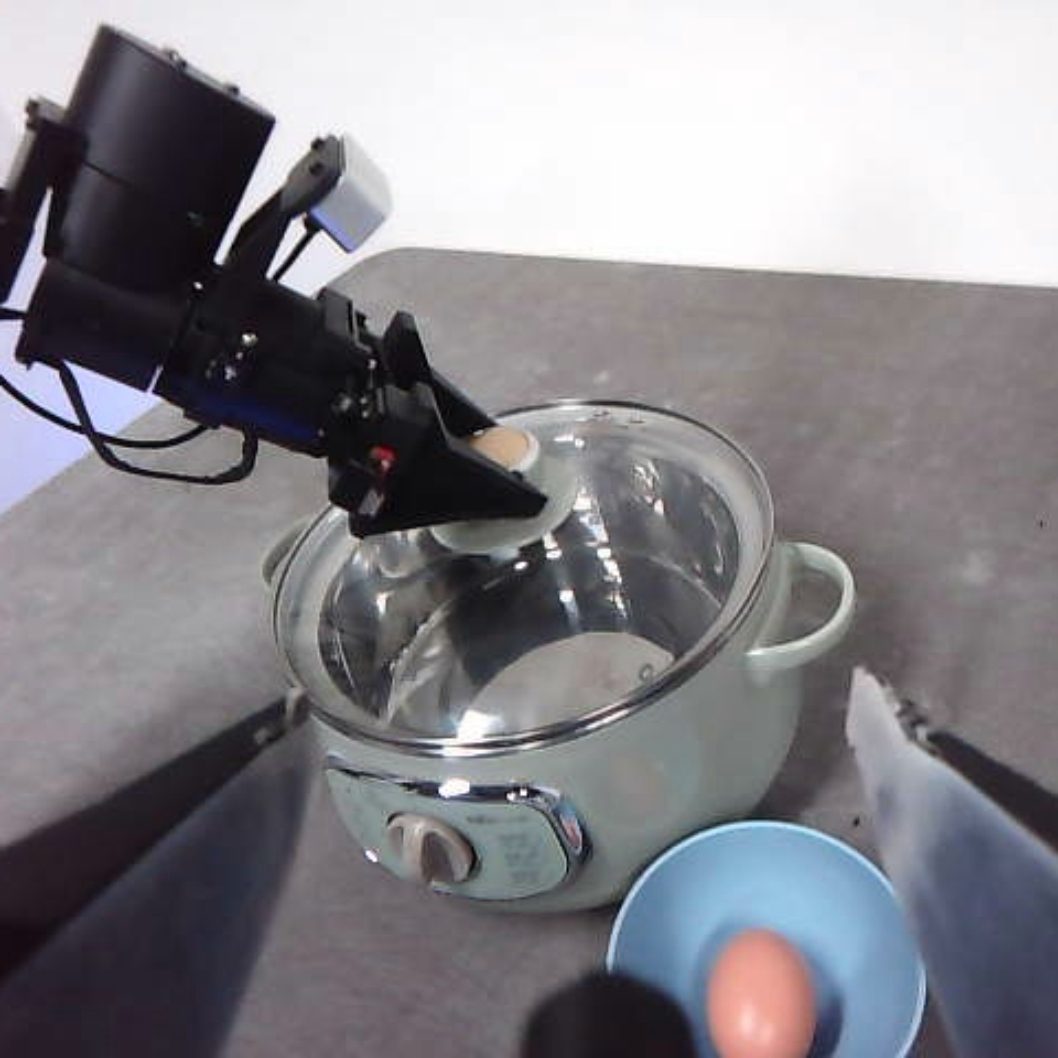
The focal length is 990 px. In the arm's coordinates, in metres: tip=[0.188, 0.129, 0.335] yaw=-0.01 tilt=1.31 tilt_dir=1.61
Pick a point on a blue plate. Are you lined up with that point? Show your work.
Blue plate: pixel (664, 935)
Spot straight below the gripper: below the picture
Offset right in the picture: about -0.014 m
Offset up in the picture: about 0.140 m
Picture right, in the arm's axes = (cos(yaw), sin(yaw)) = (cos(-0.01), sin(-0.01)) = (1.000, -0.010)
Picture up, in the arm's axes = (-sin(yaw), cos(yaw)) = (0.010, 1.000)
Move = offset right * picture right + offset up * picture up = -0.014 * (1.000, -0.010) + 0.140 * (0.010, 1.000) = (-0.013, 0.140) m
New position = tip + move = (0.188, 0.129) + (-0.013, 0.140) = (0.175, 0.269) m
Length of the move = sqrt((-0.013)^2 + 0.140^2) = 0.141 m
Lined up (within 0.02 m)? 0.141 >= 0.02, so no
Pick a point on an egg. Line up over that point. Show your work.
Egg: pixel (765, 992)
Spot straight below the gripper: below the picture
Offset right in the picture: about 0.024 m
Offset up in the picture: about 0.109 m
Picture right, in the arm's axes = (cos(yaw), sin(yaw)) = (cos(-0.01), sin(-0.01)) = (1.000, -0.010)
Picture up, in the arm's axes = (-sin(yaw), cos(yaw)) = (0.010, 1.000)
Move = offset right * picture right + offset up * picture up = 0.024 * (1.000, -0.010) + 0.109 * (0.010, 1.000) = (0.025, 0.109) m
New position = tip + move = (0.188, 0.129) + (0.025, 0.109) = (0.213, 0.238) m
Length of the move = sqrt(0.025^2 + 0.109^2) = 0.112 m
Lined up to begin with (within 0.02 m)? 0.112 >= 0.02, so no
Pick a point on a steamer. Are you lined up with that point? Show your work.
Steamer: pixel (686, 750)
Spot straight below the gripper: below the picture
Offset right in the picture: about 0.005 m
Offset up in the picture: about 0.178 m
Picture right, in the arm's axes = (cos(yaw), sin(yaw)) = (cos(-0.01), sin(-0.01)) = (1.000, -0.010)
Picture up, in the arm's axes = (-sin(yaw), cos(yaw)) = (0.010, 1.000)
Move = offset right * picture right + offset up * picture up = 0.005 * (1.000, -0.010) + 0.178 * (0.010, 1.000) = (0.007, 0.178) m
New position = tip + move = (0.188, 0.129) + (0.007, 0.178) = (0.195, 0.307) m
Length of the move = sqrt(0.007^2 + 0.178^2) = 0.178 m
Lined up (within 0.02 m)? 0.178 >= 0.02, so no
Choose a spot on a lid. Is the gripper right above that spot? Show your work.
Lid: pixel (598, 549)
Spot straight below the gripper: below the picture
Offset right in the picture: about -0.032 m
Offset up in the picture: about 0.332 m
Picture right, in the arm's axes = (cos(yaw), sin(yaw)) = (cos(-0.01), sin(-0.01)) = (1.000, -0.010)
Picture up, in the arm's axes = (-sin(yaw), cos(yaw)) = (0.010, 1.000)
Move = offset right * picture right + offset up * picture up = -0.032 * (1.000, -0.010) + 0.332 * (0.010, 1.000) = (-0.029, 0.332) m
New position = tip + move = (0.188, 0.129) + (-0.029, 0.332) = (0.159, 0.461) m
Length of the move = sqrt((-0.029)^2 + 0.332^2) = 0.333 m
Lined up (within 0.02 m)? 0.333 >= 0.02, so no
